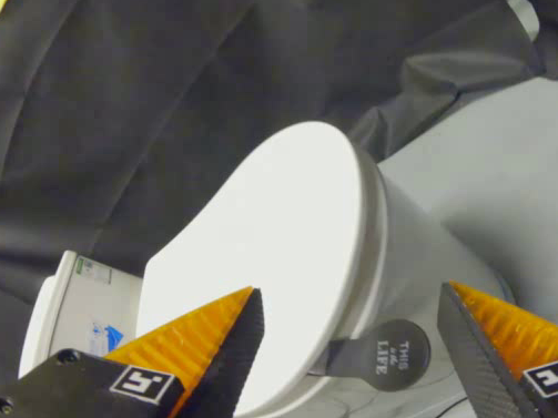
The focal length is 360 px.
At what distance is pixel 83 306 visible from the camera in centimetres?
50.1

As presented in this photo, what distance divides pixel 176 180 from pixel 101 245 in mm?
459

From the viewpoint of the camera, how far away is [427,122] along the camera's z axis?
3.112ft

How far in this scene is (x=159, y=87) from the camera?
0.861 metres

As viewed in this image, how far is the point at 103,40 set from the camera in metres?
0.731

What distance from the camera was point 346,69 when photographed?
0.899 metres

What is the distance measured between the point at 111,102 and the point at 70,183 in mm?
351

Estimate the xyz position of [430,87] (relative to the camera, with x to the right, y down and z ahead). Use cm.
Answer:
(42.1, -38.8, 88.2)

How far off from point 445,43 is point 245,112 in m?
0.599

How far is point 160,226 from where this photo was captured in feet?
3.961

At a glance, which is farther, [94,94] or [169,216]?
[169,216]

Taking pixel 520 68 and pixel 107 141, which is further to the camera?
pixel 107 141

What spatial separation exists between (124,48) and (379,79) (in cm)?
72.0

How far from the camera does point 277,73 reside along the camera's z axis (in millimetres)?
895

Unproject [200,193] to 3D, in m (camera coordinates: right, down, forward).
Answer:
(-0.256, -0.050, 1.141)

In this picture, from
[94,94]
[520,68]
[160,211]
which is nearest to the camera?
[520,68]

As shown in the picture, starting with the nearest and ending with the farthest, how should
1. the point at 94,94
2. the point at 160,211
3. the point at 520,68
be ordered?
the point at 520,68 < the point at 94,94 < the point at 160,211

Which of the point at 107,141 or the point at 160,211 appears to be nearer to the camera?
the point at 107,141

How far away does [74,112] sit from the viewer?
84.9cm

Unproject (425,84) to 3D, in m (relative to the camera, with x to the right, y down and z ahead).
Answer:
(0.406, -0.396, 0.885)

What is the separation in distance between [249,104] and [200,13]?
32.2 cm

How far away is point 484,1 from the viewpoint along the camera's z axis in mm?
649

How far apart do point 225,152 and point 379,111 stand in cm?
49.0
